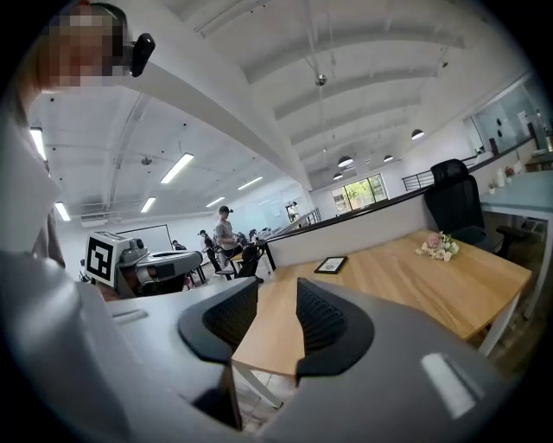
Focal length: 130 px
The distance from the camera to the surface at column 291, row 320 is 17.3 inches.
In this photo, of the surface at column 295, row 334 and the surface at column 349, row 125, the one closer to the camera is the surface at column 295, row 334.
Of the surface at column 200, row 195 and the surface at column 255, row 252, the camera is closer to the surface at column 255, row 252.
The z-distance from the camera to the surface at column 269, row 169 is 218.0 inches.
Looking through the camera, the surface at column 213, row 118 is about 36.5 inches away.
A straight line from the surface at column 349, row 125 to the surface at column 200, row 195 would be 271.1 inches long.
